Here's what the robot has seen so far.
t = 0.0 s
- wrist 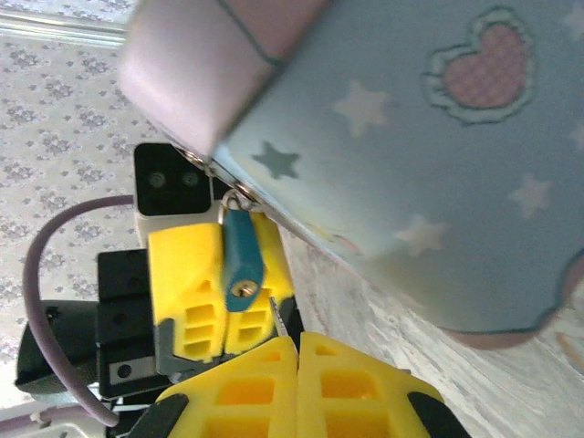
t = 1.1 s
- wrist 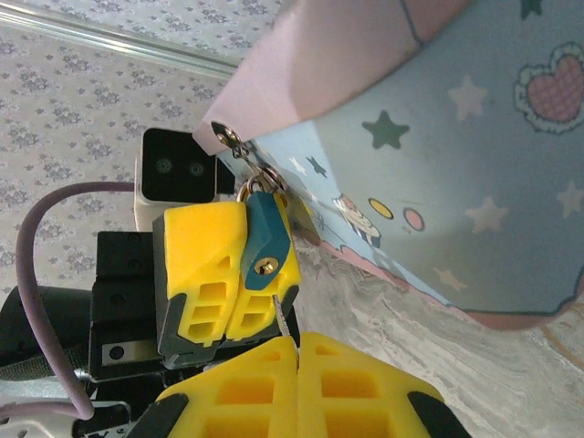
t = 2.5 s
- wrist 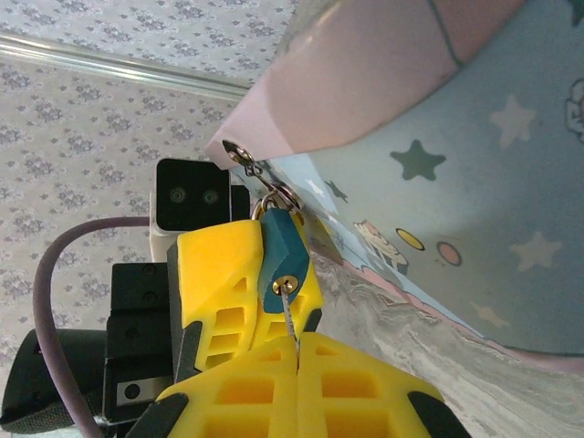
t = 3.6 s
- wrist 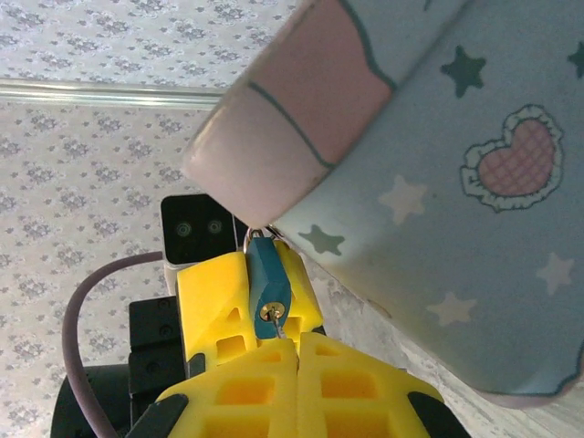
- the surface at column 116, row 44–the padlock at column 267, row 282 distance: 70.0 cm
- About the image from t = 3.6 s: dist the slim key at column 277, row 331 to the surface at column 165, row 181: 72.1 cm
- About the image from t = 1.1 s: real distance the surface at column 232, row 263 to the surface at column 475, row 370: 13.8 cm
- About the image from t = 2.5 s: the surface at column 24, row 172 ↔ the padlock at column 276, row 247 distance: 77.0 cm
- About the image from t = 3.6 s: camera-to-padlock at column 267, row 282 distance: 10.7 cm
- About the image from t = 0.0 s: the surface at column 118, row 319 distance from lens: 16.4 cm
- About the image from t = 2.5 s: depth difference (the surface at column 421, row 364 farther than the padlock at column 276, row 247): 11.4 cm
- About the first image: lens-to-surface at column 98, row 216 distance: 71.3 cm
